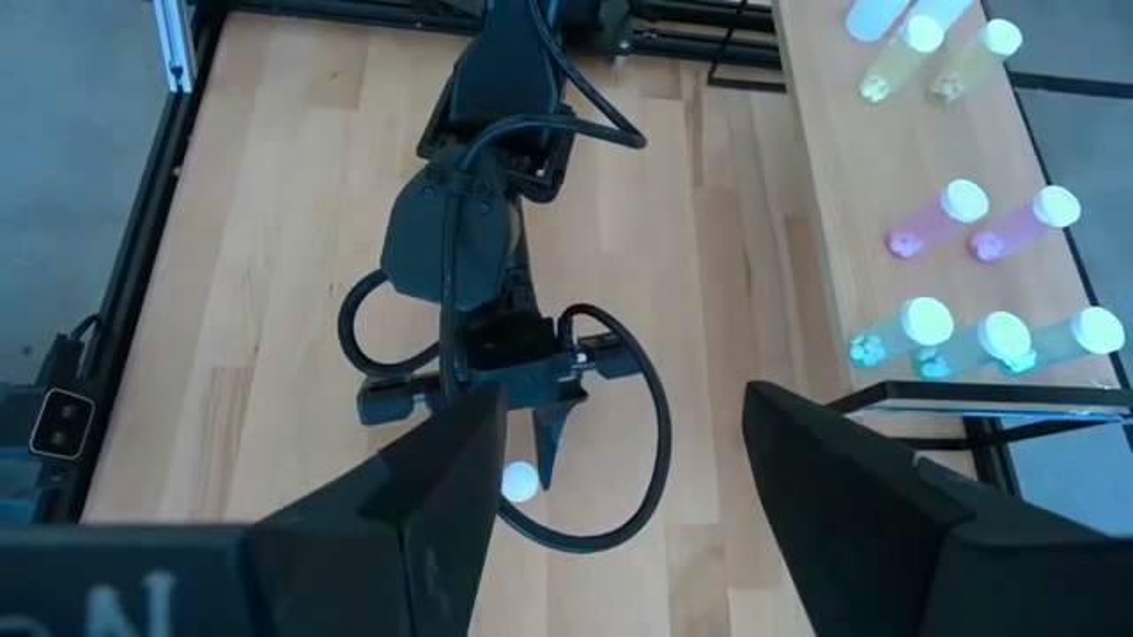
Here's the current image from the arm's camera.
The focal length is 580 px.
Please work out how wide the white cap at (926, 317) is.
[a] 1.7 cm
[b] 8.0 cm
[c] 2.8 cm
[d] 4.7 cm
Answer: [c]
